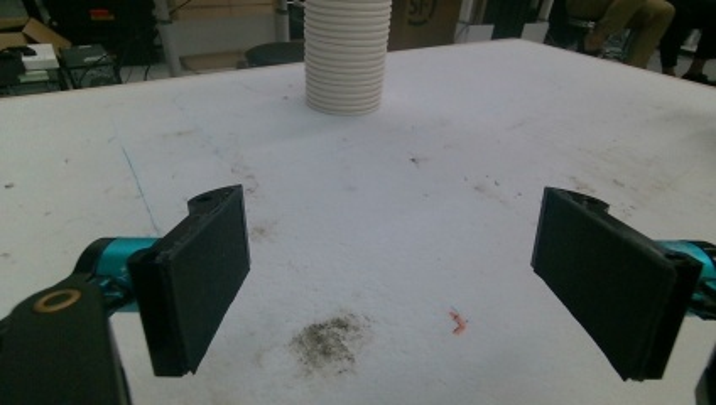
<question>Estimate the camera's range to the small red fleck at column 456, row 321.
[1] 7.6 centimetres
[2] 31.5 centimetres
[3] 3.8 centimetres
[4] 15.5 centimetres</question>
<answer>[4]</answer>
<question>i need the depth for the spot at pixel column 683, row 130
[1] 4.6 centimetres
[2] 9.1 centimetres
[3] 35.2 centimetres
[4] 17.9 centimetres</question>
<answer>[3]</answer>
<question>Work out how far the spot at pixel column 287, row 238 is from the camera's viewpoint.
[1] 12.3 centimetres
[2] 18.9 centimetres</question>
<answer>[2]</answer>
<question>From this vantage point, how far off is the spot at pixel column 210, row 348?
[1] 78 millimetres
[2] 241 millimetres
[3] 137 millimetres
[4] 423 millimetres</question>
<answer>[3]</answer>
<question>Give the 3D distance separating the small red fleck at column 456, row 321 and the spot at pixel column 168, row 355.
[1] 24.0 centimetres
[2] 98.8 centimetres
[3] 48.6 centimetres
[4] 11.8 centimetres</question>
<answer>[4]</answer>
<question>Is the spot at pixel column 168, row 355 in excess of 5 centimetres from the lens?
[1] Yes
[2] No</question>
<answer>[1]</answer>
